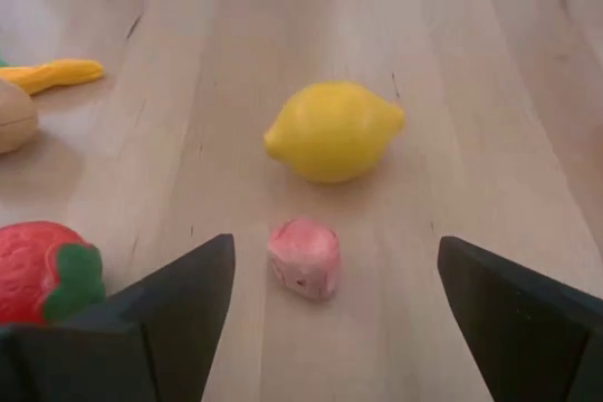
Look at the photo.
If this photo were rotated 180 degrees, which side of the red strawberry at pixel (x=24, y=269) would the yellow lemon be on: left or right? -> left
Turning the picture a quarter turn clockwise, is the yellow lemon then below or above the red strawberry at pixel (x=24, y=269)? -> below
With image rows numbered from the top starting at zero, is the row number of the red strawberry at pixel (x=24, y=269) smaller than that of the yellow lemon? -> no
If a gradient fades the image to black at its top edge, which of the red strawberry at pixel (x=24, y=269) or the yellow lemon would be dimmed more? -> the yellow lemon
